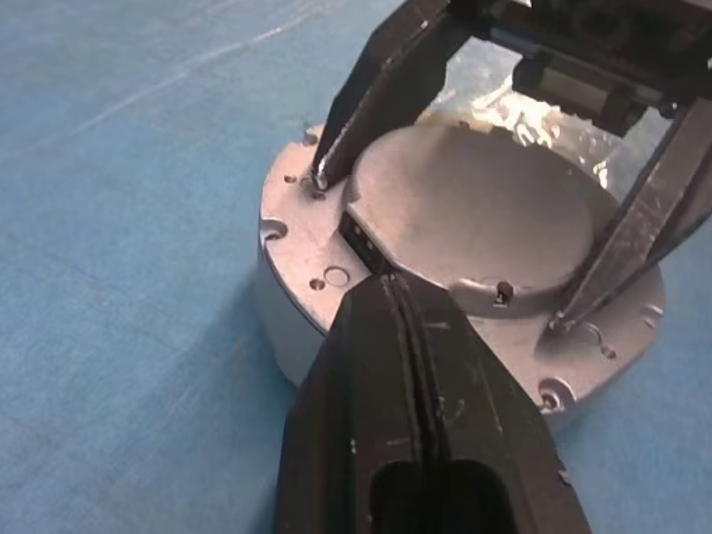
The camera is separated from the point at (509, 295) by 10.5cm.
The motor housing seen at (302, 312) lies at a distance from the point at (700, 90) of about 9.6cm.
The motor housing seen at (302, 312) sits 10.5cm from the camera.
